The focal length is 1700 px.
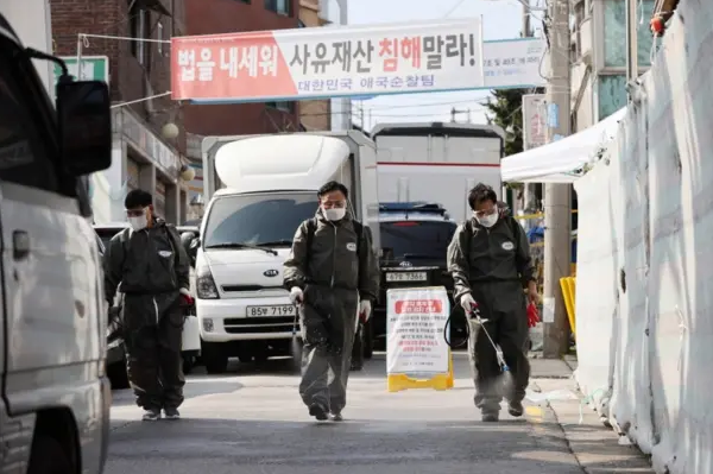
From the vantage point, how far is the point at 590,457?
10.3 meters

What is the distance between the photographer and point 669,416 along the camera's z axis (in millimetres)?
8736

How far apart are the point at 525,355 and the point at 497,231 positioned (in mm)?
972

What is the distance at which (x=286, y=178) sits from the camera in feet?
67.8

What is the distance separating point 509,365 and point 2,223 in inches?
324

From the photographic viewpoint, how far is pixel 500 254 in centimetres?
1284

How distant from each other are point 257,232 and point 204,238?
2.08ft

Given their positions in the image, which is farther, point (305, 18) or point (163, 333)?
point (305, 18)

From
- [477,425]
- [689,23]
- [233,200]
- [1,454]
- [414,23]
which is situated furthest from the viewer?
[414,23]

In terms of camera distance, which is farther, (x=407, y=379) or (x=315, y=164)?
(x=315, y=164)

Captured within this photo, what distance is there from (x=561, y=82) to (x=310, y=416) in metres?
9.33

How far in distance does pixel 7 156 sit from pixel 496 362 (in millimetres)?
7955

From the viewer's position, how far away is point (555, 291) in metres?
21.7

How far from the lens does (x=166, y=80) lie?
41954mm

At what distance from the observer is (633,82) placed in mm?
10131

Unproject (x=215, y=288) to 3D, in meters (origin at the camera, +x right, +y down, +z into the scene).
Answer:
(-1.64, 0.60, 19.84)

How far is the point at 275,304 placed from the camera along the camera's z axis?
1968cm

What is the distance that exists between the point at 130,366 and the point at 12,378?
8.28m

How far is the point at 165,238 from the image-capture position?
1331cm

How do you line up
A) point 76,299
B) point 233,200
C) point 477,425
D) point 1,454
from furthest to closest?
1. point 233,200
2. point 477,425
3. point 76,299
4. point 1,454

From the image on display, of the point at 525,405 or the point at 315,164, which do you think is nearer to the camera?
the point at 525,405

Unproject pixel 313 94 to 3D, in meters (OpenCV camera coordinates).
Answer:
(-0.69, -2.26, 26.95)

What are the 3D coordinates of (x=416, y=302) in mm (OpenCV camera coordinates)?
(581, 633, 16452)
